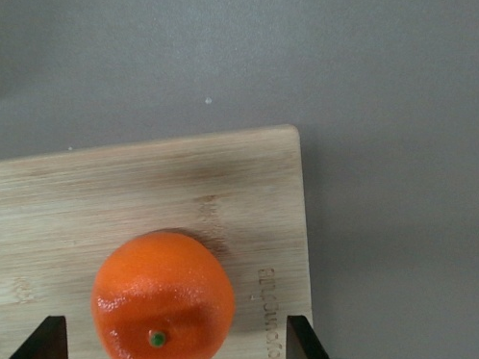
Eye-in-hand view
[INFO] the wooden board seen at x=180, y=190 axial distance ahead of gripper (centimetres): 6.1
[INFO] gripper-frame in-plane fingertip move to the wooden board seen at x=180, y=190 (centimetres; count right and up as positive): [-0.2, 5.3]
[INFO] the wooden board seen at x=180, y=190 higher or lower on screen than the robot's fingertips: higher
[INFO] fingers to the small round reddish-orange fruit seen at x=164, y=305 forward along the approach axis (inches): 0.4
